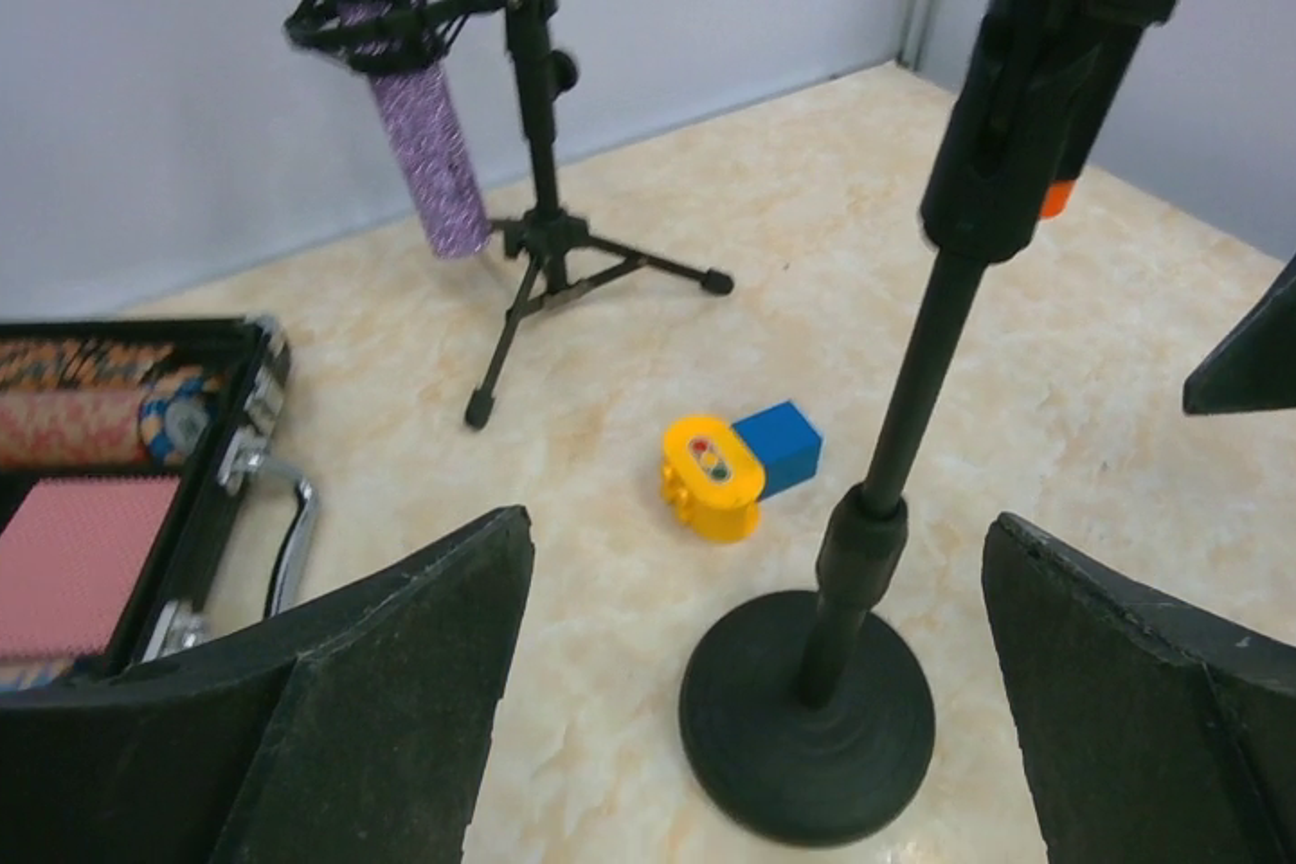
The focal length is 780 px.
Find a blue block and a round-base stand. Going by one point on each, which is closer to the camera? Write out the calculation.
Blue block: pixel (776, 432), depth ≈ 40.4 cm
Round-base stand: pixel (812, 773), depth ≈ 30.5 cm
Depths: 30.5 < 40.4
Answer: round-base stand
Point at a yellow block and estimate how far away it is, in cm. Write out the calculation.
Position in the image: (711, 468)
Edge pixels: (712, 418), (712, 540)
Size in the image = 540 - 418 = 122 px
Real size ≈ 6.3 cm
Depth = focal length × real size / size in the image = 780 × 6.3 / 122 = 40.3 cm
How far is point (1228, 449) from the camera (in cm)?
46.8
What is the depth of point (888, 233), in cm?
59.7
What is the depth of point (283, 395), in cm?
43.5
